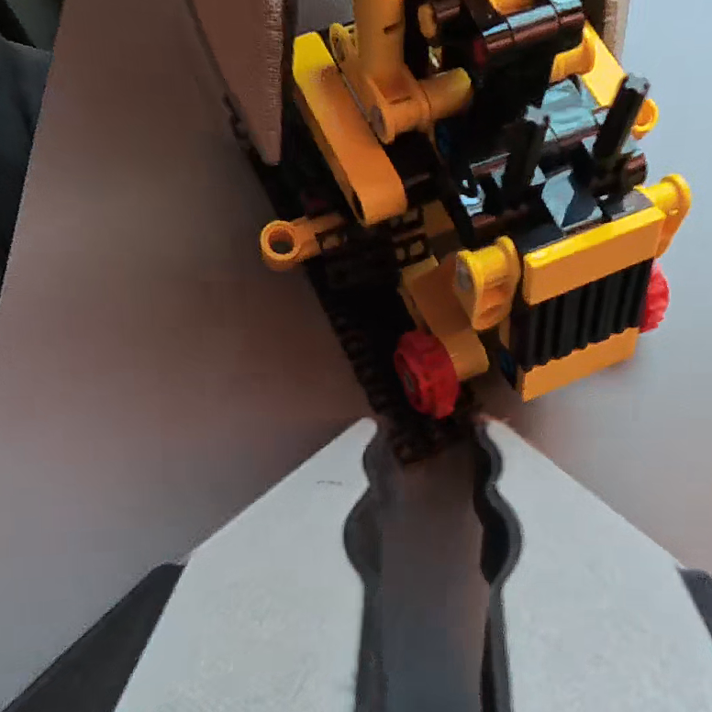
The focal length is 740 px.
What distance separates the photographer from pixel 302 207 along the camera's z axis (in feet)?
0.566

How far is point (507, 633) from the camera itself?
0.079m

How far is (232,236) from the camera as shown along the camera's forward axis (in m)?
0.178

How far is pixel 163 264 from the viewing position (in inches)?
6.95

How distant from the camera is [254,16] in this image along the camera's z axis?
0.132 m

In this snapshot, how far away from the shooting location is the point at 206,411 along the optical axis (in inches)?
6.33

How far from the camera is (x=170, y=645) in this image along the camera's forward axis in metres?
0.081

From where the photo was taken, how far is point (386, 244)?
0.496ft
